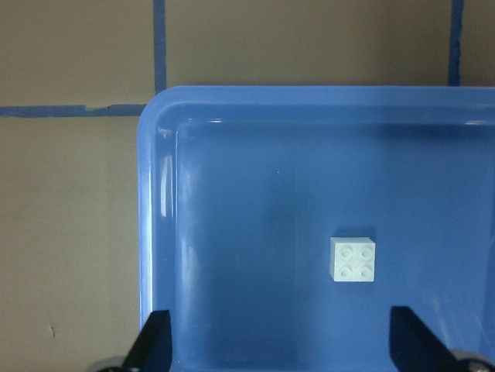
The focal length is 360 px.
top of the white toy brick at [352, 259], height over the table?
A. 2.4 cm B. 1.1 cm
A
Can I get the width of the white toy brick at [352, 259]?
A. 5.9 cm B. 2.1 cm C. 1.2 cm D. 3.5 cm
D
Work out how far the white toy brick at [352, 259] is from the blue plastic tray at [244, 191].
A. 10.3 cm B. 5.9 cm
A
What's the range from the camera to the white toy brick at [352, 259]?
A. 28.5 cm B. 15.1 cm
A
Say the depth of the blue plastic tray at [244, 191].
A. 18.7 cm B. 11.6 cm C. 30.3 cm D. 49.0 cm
C
